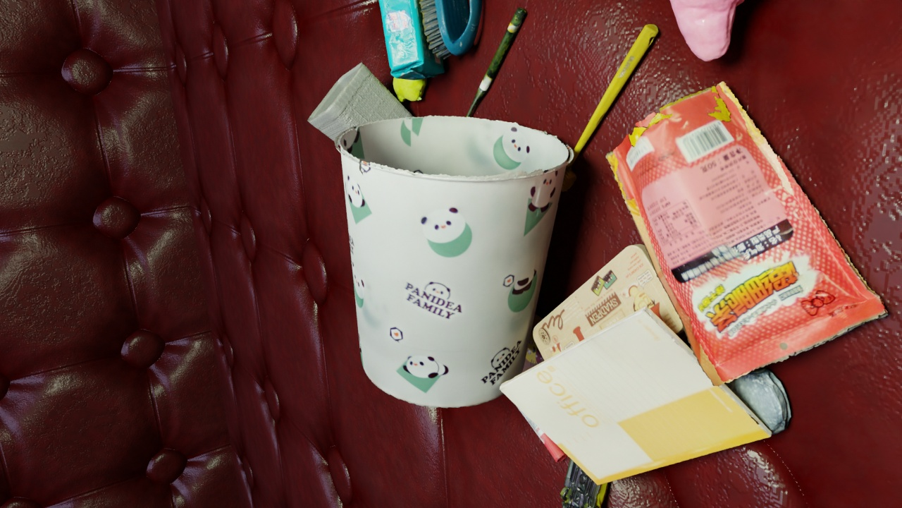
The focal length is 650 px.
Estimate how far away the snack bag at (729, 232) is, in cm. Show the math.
Edges: (681, 98), (802, 353)
Physical size ≈ 21.5 cm
Apparent size = √((802 - 681)² + (353 - 98)²) = 282 px
Depth = focal length · physical size / apparent size = 650 · 21.5 / 282 = 49.6 cm
